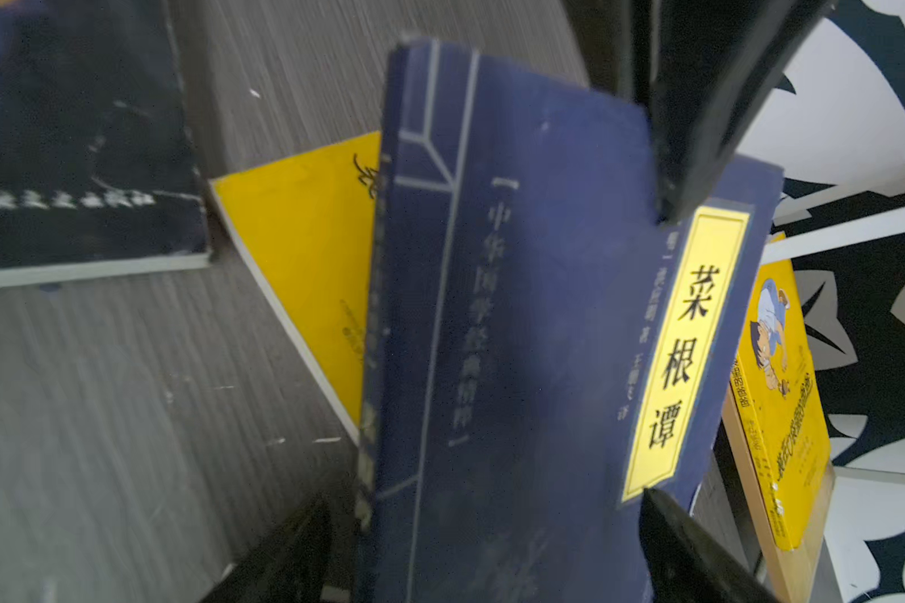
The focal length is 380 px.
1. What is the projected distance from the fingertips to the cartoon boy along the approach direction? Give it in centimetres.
20.5
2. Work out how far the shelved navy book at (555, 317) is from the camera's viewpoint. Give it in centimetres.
7.7
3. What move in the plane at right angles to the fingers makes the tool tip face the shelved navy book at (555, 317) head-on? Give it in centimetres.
right 1.5, up 4.8
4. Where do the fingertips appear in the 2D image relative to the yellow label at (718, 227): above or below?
below
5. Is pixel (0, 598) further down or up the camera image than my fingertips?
down
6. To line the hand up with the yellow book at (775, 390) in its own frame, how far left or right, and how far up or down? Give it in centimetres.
right 23.8, down 12.2
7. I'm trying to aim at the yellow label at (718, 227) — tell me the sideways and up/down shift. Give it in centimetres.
right 6.9, up 5.2
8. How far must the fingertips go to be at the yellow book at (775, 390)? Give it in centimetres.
32.2
